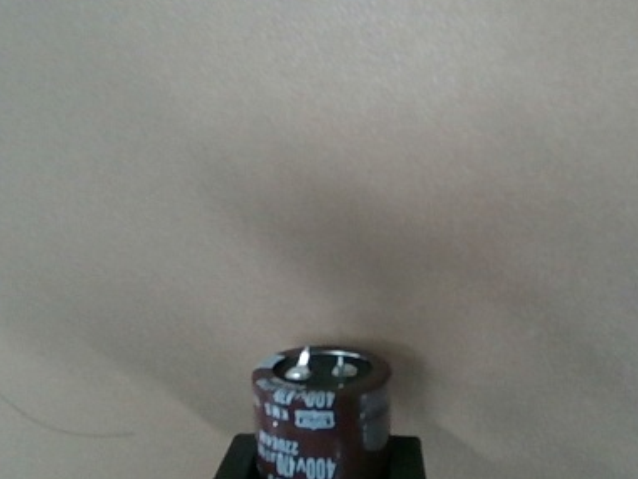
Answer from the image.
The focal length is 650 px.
Compute the norm of the vector from the point at [238, 101] to the point at [367, 374]. (Unit: cm) Answer: 7.3
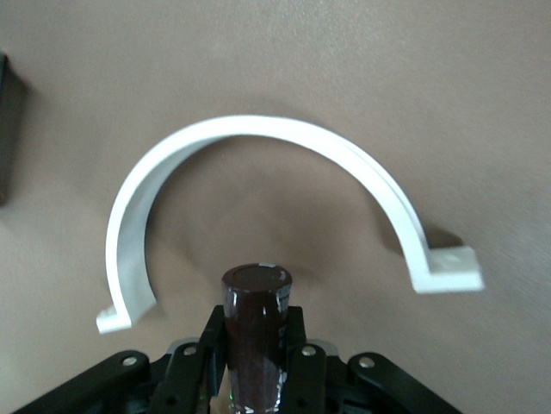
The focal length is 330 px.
Compute the norm of the vector from the point at [40, 109] to the point at [66, 189]. (Unit: cm) Answer: 4.7
